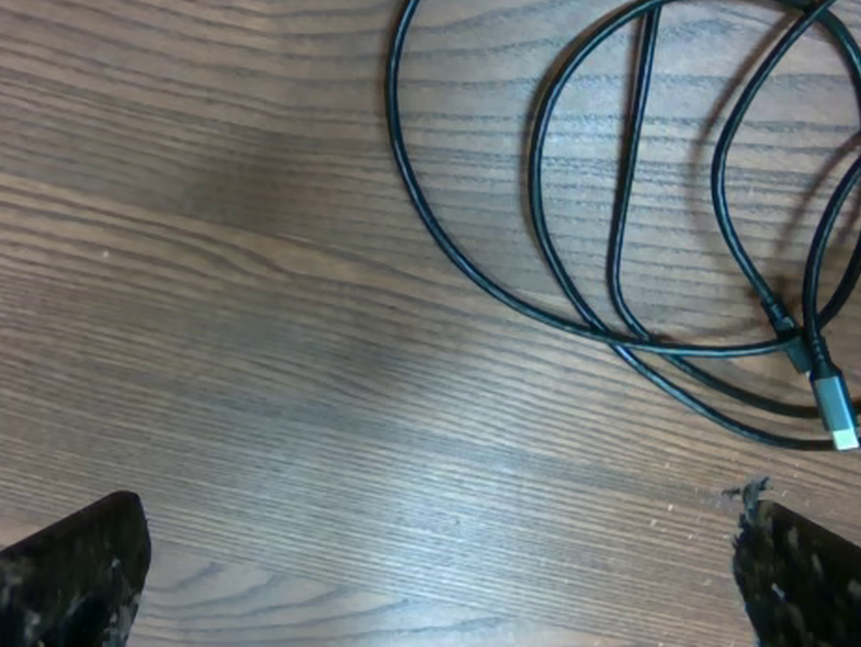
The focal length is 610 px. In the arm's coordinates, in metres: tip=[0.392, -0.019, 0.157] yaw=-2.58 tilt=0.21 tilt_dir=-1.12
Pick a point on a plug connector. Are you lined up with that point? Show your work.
Plug connector: at (832, 396)
Where the gripper would land: (437, 296)
Gap right in the picture ≈ 0.161 m
Gap up in the picture ≈ -0.037 m
Picture right, in the arm's axes = (cos(yaw), sin(yaw)) = (cos(-2.58), sin(-2.58)) = (-0.846, -0.533)
Picture up, in the arm's axes = (-sin(yaw), cos(yaw)) = (0.533, -0.846)
Move = gap right × picture right + gap up × picture up = 0.161 × (-0.846, -0.533) + (-0.037) × (0.533, -0.846) = (-0.156, -0.055) m
Goal = tip + move = (0.392, -0.019) + (-0.156, -0.055) = (0.236, -0.074) m
Distance to move = √((-0.156)² + (-0.055)²) = 0.165 m
Lined up (within 0.02 m)? 0.165 ≥ 0.02, so no
